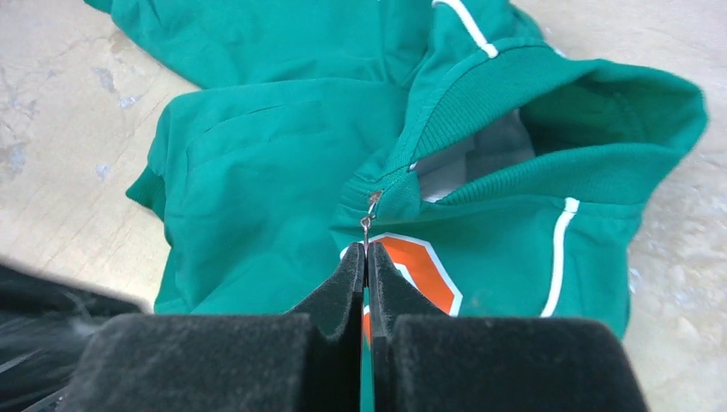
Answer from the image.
How much greater is the camera distance to the spot at <201, 148> than to the spot at <528, 44>? Use a full sentence.

Relative to the camera, the spot at <201, 148> is deeper than the spot at <528, 44> by 8.9 centimeters.

Estimate the camera's range to the spot at <490, 53>. Use a full sentence.

The picture puts the spot at <490, 53> at a depth of 15.6 centimeters.

From where this photo was taken, how far away is the spot at <55, 112>? Use a full sentence.

In this image, the depth of the spot at <55, 112> is roughly 36.8 centimeters.

What distance separates the spot at <577, 112> from the camera? Use a full sentence.

In camera coordinates, the spot at <577, 112> has a depth of 19.2 centimeters.

What depth would a depth sensor at the camera report for the spot at <619, 78>? Use a full sentence.

The distance between the lens and the spot at <619, 78> is 16.9 centimeters.

How far off is the spot at <490, 53> from the spot at <577, 112>? Use a full sentence.

The segment joining the spot at <577, 112> and the spot at <490, 53> has a length of 6.9 centimeters.

Calculate the distance from the spot at <201, 148> to the spot at <619, 78>. Use a full sentence.

distance from the spot at <201, 148> to the spot at <619, 78> is roughly 24.2 centimeters

